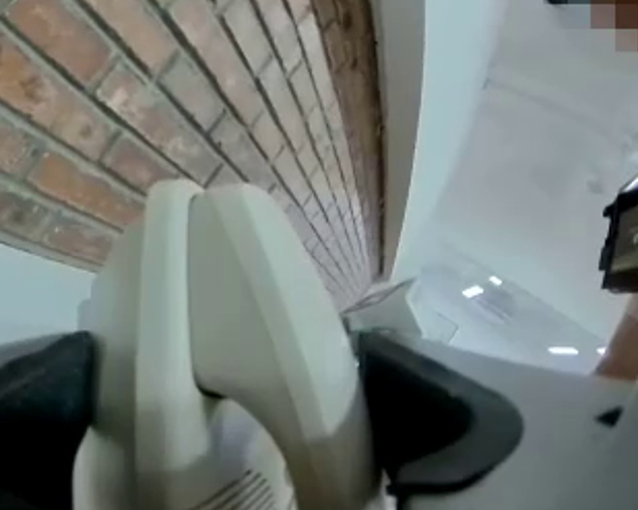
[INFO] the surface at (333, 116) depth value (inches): 26.3
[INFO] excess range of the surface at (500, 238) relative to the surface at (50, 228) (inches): 119.3
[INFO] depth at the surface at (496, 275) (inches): 131.3
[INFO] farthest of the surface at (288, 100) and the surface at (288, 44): surface at (288, 100)
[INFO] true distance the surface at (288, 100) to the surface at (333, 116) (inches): 7.8
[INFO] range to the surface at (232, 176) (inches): 19.0
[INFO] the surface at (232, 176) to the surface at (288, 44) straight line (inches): 9.2
